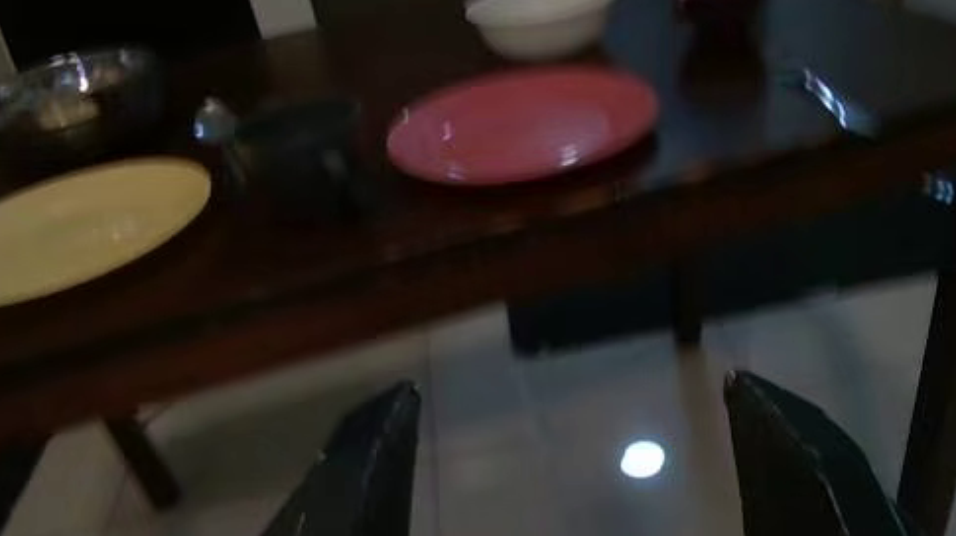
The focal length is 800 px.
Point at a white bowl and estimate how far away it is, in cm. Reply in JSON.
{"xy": [527, 26], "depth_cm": 74.0}
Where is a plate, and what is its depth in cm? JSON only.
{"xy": [66, 229], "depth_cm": 61.0}
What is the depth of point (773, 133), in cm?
53.8
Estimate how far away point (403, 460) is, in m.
0.095
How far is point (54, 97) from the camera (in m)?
0.759
